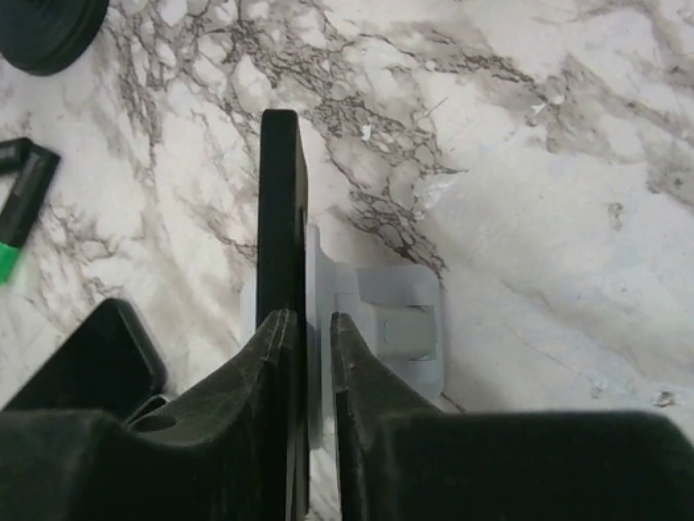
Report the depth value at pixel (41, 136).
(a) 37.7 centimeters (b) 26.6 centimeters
a
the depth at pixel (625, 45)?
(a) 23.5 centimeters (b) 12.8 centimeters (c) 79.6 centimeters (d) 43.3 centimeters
a
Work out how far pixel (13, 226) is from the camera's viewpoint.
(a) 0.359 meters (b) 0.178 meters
a
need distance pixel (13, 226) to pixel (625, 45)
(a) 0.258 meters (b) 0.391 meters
b
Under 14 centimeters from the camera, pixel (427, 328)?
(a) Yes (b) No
b
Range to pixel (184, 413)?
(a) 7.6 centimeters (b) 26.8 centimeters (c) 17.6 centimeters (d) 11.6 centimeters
a
